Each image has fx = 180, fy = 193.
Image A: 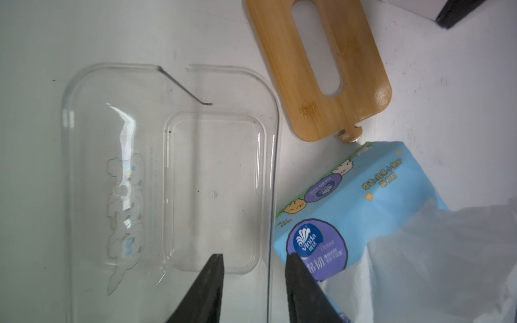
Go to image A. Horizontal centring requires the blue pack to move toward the left.
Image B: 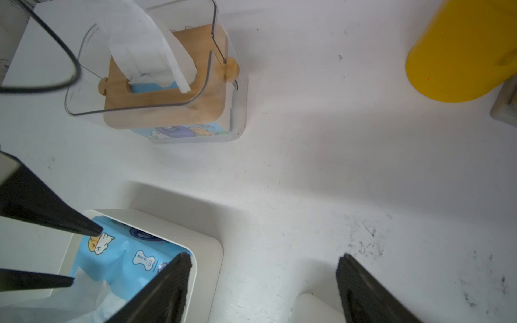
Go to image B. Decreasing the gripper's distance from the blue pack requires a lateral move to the left.
